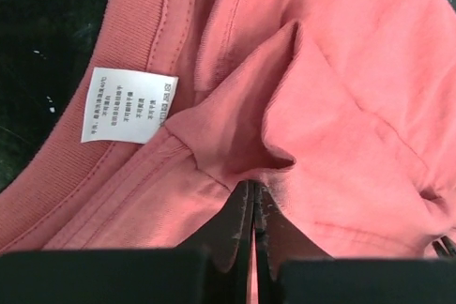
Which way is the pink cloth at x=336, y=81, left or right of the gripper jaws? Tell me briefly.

Confirmed: right.

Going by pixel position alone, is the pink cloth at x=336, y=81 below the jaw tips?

No.

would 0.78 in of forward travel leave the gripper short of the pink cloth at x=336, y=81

yes

